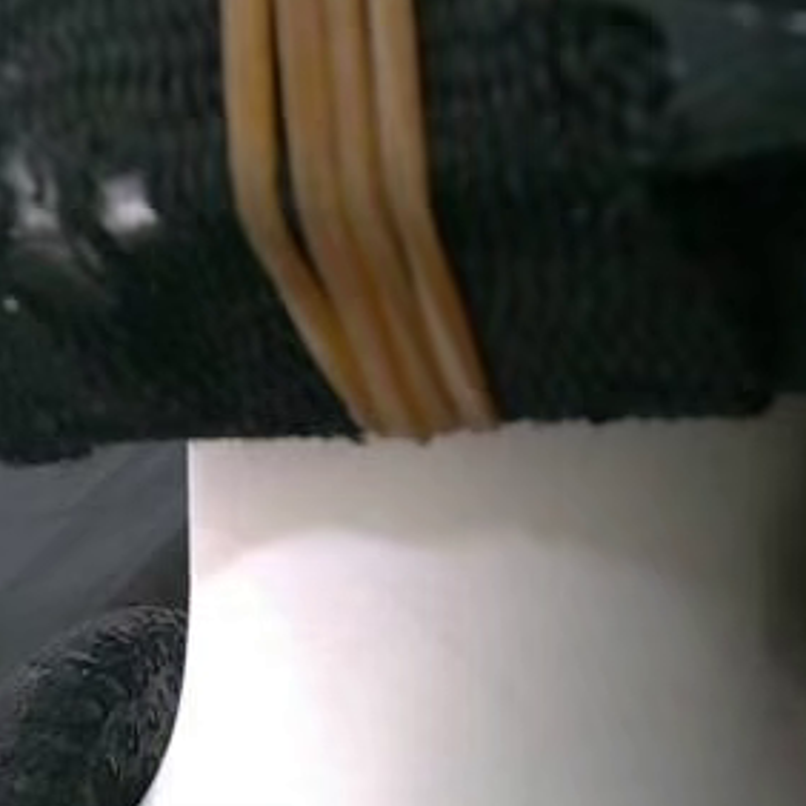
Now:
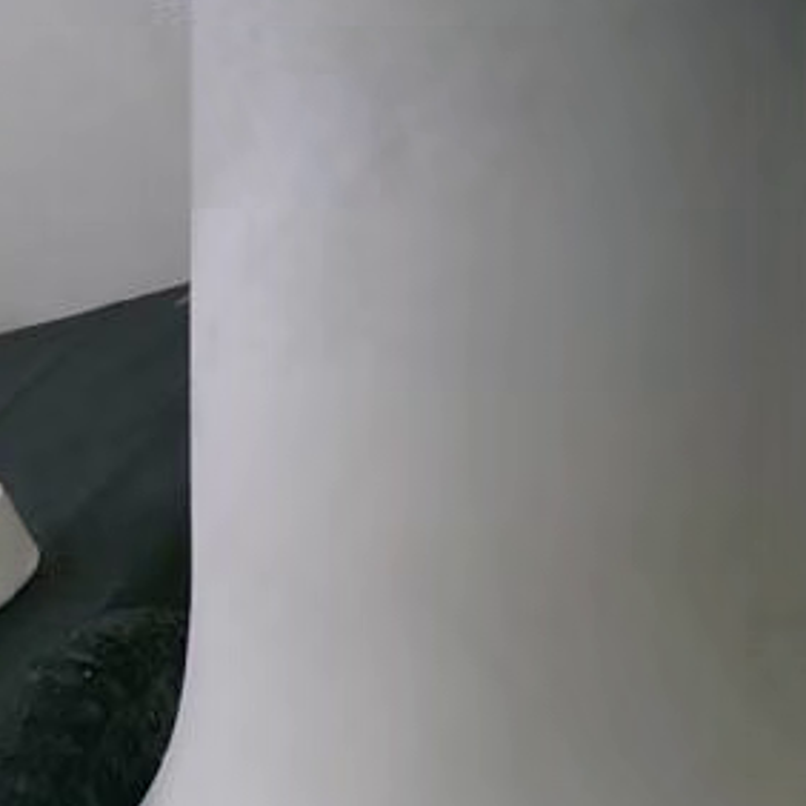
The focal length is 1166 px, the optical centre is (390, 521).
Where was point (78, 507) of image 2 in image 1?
out of view
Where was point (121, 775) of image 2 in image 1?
on the gripper
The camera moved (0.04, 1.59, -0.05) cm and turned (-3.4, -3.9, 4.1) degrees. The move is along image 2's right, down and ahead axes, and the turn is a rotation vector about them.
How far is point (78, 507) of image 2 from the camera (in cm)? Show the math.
In image 1: out of view, so can't triangulate
Depth ≈ 44.7 cm
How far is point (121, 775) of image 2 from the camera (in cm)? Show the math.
In image 1: it moves with the camera, so can't triangulate
Depth ≈ 7.0 cm
